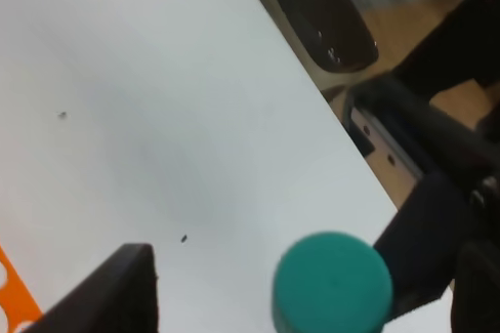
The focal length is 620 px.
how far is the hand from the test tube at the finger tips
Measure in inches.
0.7
